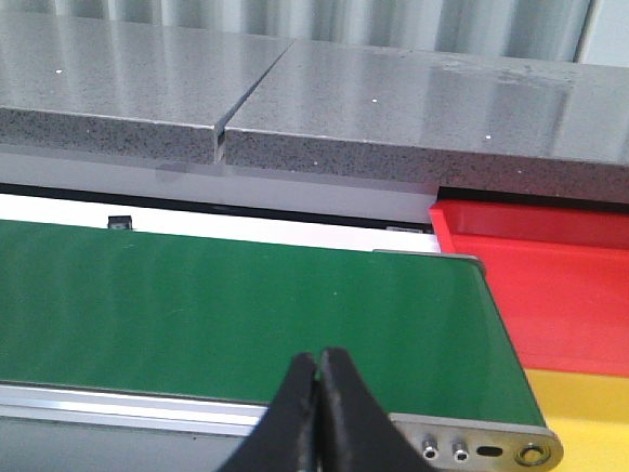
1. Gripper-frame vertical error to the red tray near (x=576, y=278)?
You'd move 13.0 centimeters down.
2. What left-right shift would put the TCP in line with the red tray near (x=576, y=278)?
23.4 centimeters right or so.
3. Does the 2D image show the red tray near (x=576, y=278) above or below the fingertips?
The red tray near (x=576, y=278) appears above the fingertips in the 2D image.
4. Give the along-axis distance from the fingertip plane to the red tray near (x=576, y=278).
Around 35.8 centimeters forward.
